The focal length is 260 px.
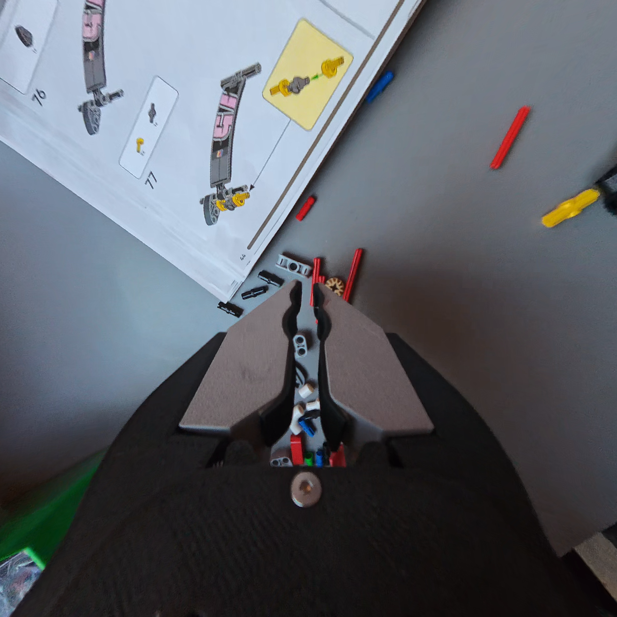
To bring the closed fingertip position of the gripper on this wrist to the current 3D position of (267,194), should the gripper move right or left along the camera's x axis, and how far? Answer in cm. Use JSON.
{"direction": "left", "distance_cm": 2.3}

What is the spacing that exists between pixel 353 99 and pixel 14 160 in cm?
21.7

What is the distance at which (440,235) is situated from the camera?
0.157 metres

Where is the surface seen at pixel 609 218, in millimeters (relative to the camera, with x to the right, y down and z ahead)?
(171, -51, 147)

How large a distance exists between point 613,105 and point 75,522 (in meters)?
0.266

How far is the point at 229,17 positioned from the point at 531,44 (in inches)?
6.18

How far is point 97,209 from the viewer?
0.559 feet

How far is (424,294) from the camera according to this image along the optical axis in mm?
165

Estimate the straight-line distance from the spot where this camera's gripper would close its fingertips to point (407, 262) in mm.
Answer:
64

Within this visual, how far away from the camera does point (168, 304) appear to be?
18.1 centimetres

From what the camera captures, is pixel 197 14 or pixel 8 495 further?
pixel 8 495

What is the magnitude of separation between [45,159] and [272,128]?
5.90 inches

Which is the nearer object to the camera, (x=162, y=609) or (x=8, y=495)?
(x=162, y=609)

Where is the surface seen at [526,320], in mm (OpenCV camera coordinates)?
(137, 8, 162)

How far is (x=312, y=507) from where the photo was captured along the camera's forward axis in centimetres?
4.8

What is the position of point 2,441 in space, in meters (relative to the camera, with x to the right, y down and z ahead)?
(-0.258, 0.112, 0.218)

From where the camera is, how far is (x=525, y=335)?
0.539ft

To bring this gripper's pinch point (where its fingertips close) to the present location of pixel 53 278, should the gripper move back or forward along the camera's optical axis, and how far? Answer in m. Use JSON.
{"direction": "forward", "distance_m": 0.031}

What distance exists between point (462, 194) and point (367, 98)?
0.252 feet

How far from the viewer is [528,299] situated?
0.160 metres

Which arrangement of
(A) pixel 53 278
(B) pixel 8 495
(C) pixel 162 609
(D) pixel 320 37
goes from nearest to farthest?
(C) pixel 162 609 → (D) pixel 320 37 → (A) pixel 53 278 → (B) pixel 8 495

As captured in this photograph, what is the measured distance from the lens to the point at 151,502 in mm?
48

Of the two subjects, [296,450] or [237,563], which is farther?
[296,450]

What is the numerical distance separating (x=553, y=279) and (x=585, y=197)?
1.79 inches

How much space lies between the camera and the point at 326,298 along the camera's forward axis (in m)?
0.115

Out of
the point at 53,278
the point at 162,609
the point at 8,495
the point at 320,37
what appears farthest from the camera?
the point at 8,495

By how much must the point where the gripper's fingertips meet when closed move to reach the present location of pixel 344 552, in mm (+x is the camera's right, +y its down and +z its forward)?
(6, 55, -110)
